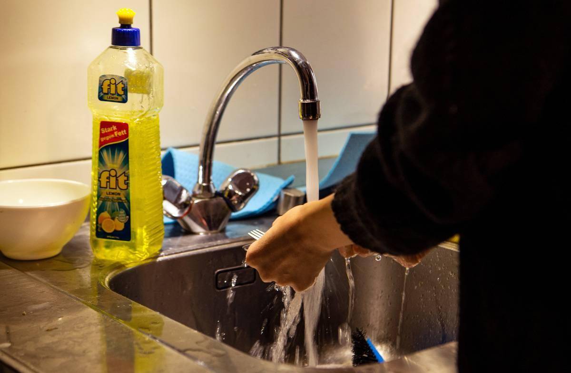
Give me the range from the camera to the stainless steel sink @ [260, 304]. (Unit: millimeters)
Around 1284 mm

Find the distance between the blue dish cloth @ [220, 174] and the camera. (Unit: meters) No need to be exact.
Around 1.39 m

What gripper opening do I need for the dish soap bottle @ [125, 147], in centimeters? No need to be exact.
Around 7 cm

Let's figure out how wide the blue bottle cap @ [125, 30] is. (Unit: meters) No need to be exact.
Around 0.03 m

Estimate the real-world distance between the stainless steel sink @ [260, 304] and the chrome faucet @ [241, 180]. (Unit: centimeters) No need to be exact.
Around 15 cm

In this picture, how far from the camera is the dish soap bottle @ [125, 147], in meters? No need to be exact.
Around 1.18 m

